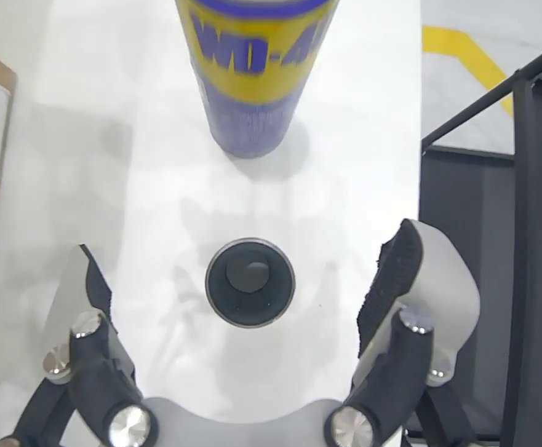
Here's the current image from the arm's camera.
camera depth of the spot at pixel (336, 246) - 23.9 cm.
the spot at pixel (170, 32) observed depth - 23.8 cm.
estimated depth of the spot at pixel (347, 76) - 24.9 cm.
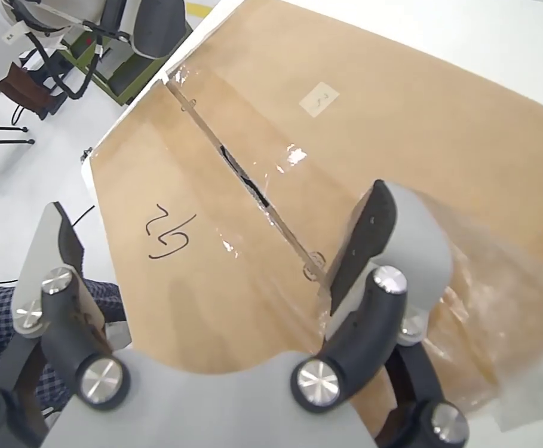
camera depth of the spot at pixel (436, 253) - 8.3 cm.
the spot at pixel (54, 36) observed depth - 21.3 cm.
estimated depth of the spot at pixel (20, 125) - 234.2 cm.
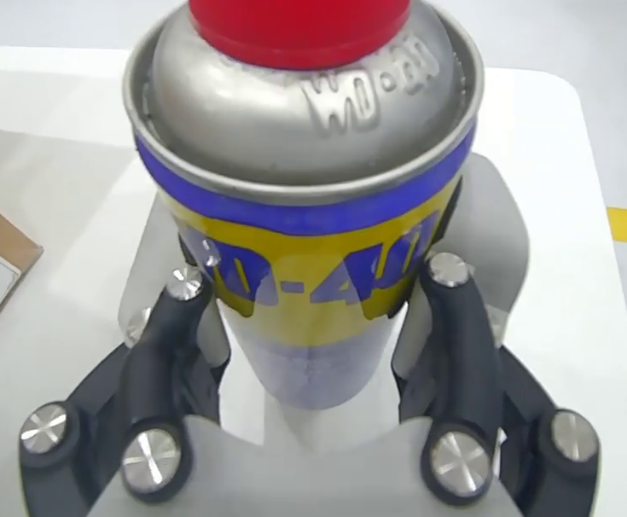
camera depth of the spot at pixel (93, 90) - 35.3 cm.
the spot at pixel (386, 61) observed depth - 5.8 cm.
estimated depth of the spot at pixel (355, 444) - 19.5 cm.
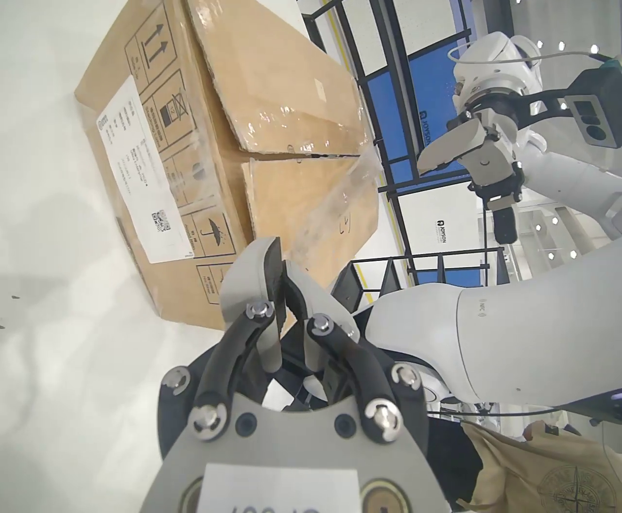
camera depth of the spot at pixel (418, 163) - 23.0 cm.
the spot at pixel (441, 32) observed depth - 199.2 cm.
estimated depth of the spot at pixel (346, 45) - 238.9 cm.
